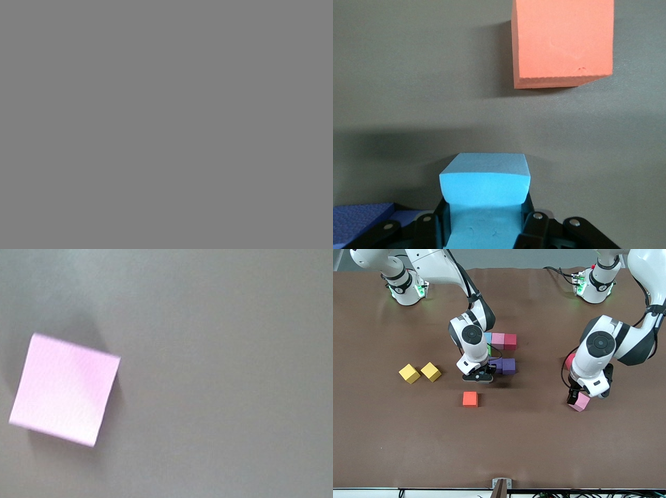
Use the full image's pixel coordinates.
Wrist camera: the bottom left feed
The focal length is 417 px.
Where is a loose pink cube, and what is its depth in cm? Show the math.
Location: (66, 389)
Edge pixels: (50, 436), (76, 345)
Size in the image = √((76 − 50)² + (436 − 345)²) = 95 px
Physical size ≈ 6.2 cm
Distance = focal length × physical size / size in the image = 417 × 6.2 / 95 = 27.2 cm
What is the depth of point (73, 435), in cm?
27.6
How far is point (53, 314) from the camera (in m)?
0.33
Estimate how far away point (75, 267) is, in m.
0.33
